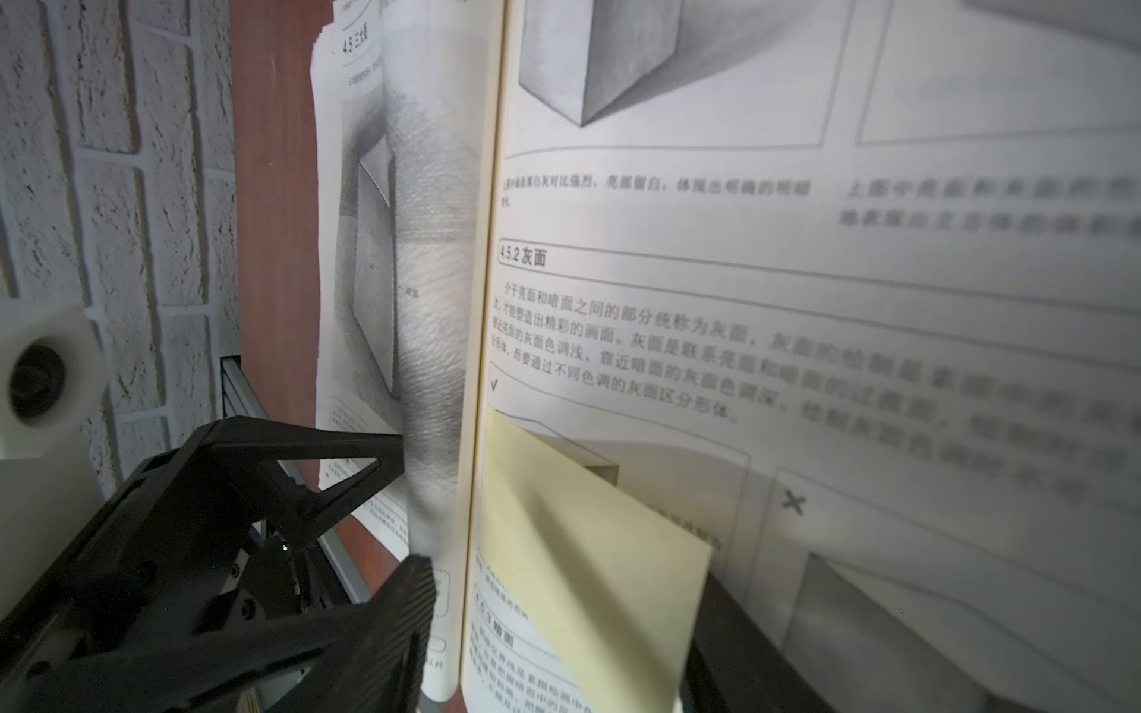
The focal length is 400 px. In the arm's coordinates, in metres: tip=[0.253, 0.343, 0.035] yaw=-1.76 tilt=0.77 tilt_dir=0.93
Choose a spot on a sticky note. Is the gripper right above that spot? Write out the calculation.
Sticky note: at (548, 528)
Going straight down, the gripper lands at: (578, 559)
Offset right in the image ≈ -0.013 m
Offset up in the image ≈ 0.002 m
Image right, in the arm's axes = (cos(yaw), sin(yaw)) = (cos(-1.76), sin(-1.76)) = (-0.188, -0.982)
Image up, in the arm's axes = (-sin(yaw), cos(yaw)) = (0.982, -0.188)
Move = offset right · image right + offset up · image up = -0.013 · (-0.188, -0.982) + 0.002 · (0.982, -0.188) = (0.004, 0.012) m
New position = tip + move = (0.253, 0.343) + (0.004, 0.012) = (0.257, 0.355) m
Length of the move = √(0.004² + 0.012²) = 0.013 m
Lined up (within 0.02 m)? 0.013 < 0.02, so yes
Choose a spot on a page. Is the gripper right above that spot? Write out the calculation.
Page: at (814, 288)
Going straight down, the gripper lands at: (578, 559)
Offset right in the image ≈ 0.044 m
Offset up in the image ≈ 0.063 m
Image right, in the arm's axes = (cos(yaw), sin(yaw)) = (cos(-1.76), sin(-1.76)) = (-0.188, -0.982)
Image up, in the arm's axes = (-sin(yaw), cos(yaw)) = (0.982, -0.188)
Move = offset right · image right + offset up · image up = 0.044 · (-0.188, -0.982) + 0.063 · (0.982, -0.188) = (0.054, -0.055) m
New position = tip + move = (0.253, 0.343) + (0.054, -0.055) = (0.307, 0.288) m
Length of the move = √(0.054² + (-0.055)²) = 0.077 m
Lined up (within 0.02 m)? 0.077 ≥ 0.02, so no
